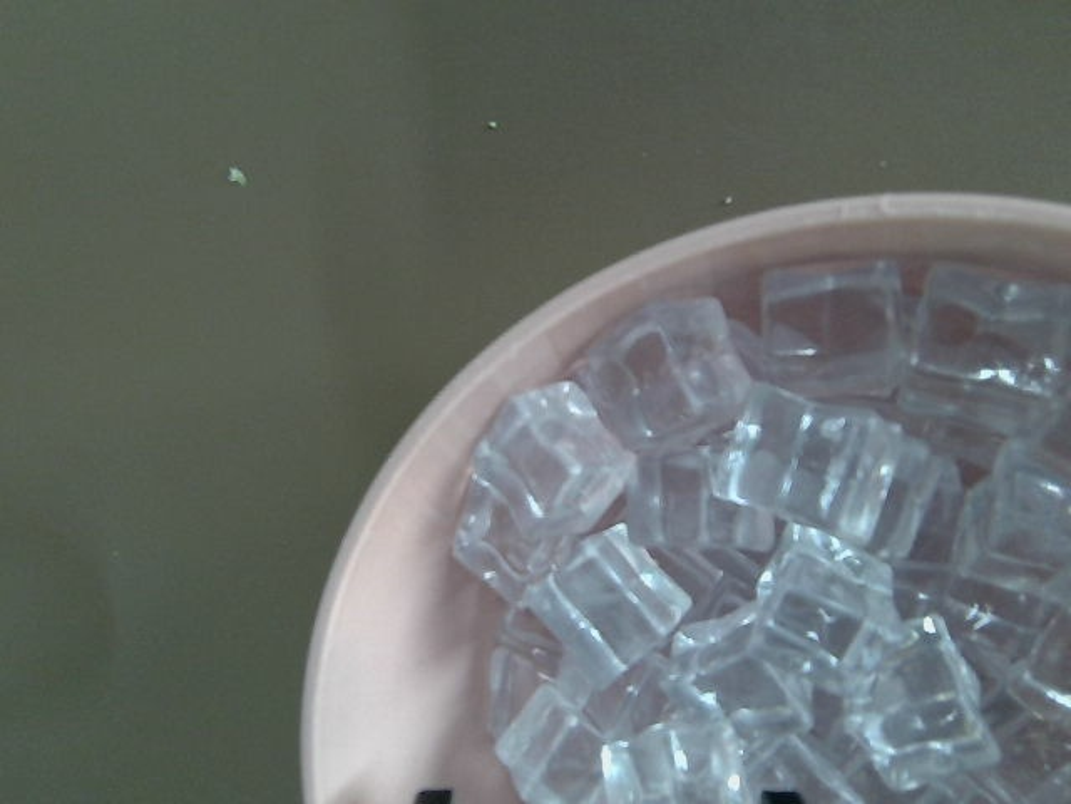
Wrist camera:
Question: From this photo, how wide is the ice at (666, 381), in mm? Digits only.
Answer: 29

